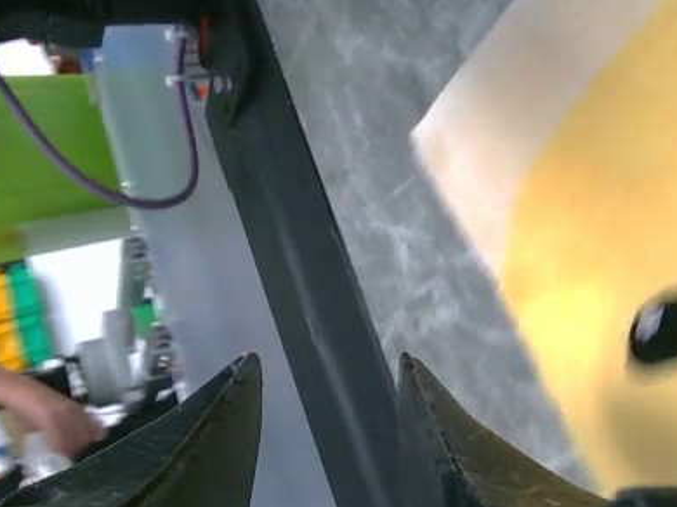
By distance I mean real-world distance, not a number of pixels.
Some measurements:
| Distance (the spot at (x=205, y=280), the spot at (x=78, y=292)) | 180.6 cm |
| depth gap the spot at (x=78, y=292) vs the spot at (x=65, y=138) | 114.3 cm |
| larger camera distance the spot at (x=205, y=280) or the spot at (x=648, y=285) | the spot at (x=205, y=280) |
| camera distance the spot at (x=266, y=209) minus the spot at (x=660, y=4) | 26.8 cm |
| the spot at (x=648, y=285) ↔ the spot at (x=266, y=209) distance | 29.1 cm |
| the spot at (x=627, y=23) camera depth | 15.6 cm |
